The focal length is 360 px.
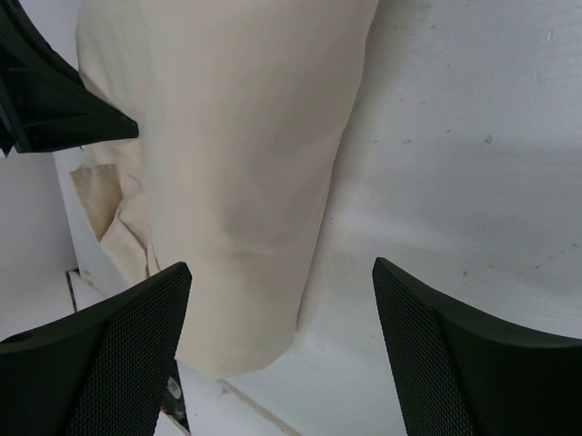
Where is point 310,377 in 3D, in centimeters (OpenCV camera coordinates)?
(1.5, 11.7, 26.7)

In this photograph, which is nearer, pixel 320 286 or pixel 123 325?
pixel 123 325

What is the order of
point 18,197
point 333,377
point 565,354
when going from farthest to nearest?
point 18,197, point 333,377, point 565,354

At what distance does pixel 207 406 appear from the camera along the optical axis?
1.293 ft

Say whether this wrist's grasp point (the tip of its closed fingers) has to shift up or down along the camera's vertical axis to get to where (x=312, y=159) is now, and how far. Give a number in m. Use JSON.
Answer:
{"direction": "up", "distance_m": 0.051}

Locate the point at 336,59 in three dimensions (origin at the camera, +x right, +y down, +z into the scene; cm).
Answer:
(1.9, -6.9, 15.0)

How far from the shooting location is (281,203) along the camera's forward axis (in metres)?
0.189

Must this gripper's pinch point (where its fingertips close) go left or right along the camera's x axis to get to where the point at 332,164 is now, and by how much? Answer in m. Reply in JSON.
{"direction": "right", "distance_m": 0.027}

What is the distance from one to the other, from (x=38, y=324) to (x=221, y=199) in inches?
27.09

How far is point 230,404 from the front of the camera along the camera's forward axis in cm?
35.7

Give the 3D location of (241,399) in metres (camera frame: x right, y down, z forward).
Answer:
(-0.048, 0.171, 0.342)

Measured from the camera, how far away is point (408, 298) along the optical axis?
0.337ft

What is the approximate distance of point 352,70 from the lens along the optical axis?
157 millimetres

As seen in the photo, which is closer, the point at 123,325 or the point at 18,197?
the point at 123,325

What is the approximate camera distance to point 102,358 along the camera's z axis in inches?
3.20

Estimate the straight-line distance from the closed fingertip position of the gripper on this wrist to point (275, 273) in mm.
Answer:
68

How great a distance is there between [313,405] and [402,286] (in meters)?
0.204

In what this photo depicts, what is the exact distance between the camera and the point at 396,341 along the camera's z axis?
0.117 metres

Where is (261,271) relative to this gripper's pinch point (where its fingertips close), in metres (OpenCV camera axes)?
(-0.012, 0.010, 0.060)

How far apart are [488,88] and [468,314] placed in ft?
0.350

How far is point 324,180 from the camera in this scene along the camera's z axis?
19.4 cm

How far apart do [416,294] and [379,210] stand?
0.325 feet

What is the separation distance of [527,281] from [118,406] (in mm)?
161

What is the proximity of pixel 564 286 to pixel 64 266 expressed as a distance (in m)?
0.777

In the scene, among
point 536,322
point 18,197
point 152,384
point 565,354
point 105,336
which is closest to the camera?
point 565,354

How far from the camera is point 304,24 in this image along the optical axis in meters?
0.138

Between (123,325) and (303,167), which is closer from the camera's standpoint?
(123,325)
